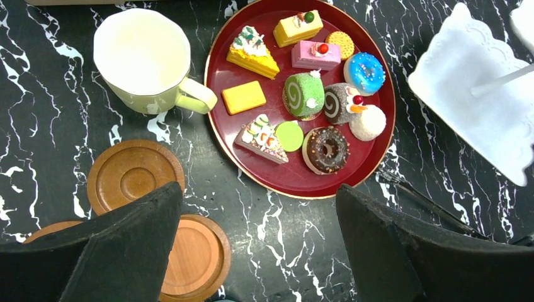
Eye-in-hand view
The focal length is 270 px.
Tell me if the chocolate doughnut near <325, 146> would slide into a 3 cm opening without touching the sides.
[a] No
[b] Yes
a
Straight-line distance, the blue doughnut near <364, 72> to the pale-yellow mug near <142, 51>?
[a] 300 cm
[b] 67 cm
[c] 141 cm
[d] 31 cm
d
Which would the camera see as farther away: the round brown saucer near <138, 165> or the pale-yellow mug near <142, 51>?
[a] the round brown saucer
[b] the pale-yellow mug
a
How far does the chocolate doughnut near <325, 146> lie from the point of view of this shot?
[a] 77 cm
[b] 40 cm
b
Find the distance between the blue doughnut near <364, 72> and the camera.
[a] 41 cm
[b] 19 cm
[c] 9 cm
a
